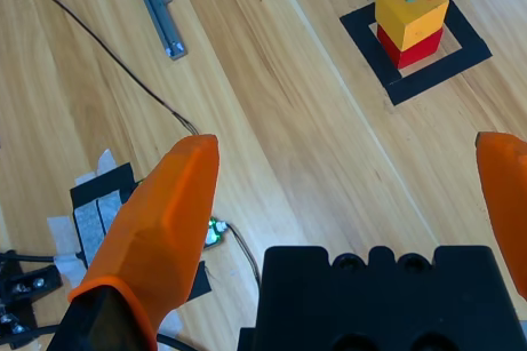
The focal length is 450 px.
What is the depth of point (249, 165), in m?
0.385
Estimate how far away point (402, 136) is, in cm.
38.5
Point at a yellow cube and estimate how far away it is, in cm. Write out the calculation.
Pixel: (407, 22)
Edges: (376, 15), (441, 26)
Apparent size = √((441 − 376)² + (26 − 15)²) = 66 px
True size ≈ 5.3 cm
Depth = focal length × true size / apparent size = 450 × 5.3 / 66 = 36.1 cm
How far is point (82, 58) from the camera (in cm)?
42.5
